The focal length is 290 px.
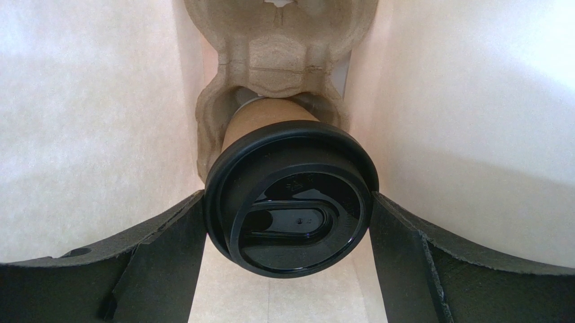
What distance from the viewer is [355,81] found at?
8.34 inches

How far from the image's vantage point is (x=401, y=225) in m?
0.104

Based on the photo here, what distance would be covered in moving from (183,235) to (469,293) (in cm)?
9.3

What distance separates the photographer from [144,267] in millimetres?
82

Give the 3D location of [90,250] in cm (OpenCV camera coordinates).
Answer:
(-5.3, 2.3, 7.6)

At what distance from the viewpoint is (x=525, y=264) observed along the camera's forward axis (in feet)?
0.208

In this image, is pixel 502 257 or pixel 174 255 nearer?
pixel 502 257

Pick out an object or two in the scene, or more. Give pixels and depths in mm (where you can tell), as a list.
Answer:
- pulp carrier [276, 61]: 184 mm
- paper bag [472, 101]
- takeout coffee [290, 202]: 123 mm

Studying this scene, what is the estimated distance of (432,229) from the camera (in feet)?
0.319

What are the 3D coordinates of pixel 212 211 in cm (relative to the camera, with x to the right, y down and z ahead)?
(-3.5, 2.1, 13.0)

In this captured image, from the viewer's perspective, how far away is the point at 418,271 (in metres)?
0.091

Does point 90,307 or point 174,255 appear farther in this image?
point 174,255

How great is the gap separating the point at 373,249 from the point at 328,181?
47mm

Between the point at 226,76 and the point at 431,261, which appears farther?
the point at 226,76

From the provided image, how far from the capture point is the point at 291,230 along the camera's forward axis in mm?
136

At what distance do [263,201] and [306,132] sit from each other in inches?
1.32

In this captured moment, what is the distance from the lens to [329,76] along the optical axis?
198 millimetres

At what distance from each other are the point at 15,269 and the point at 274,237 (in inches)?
3.91
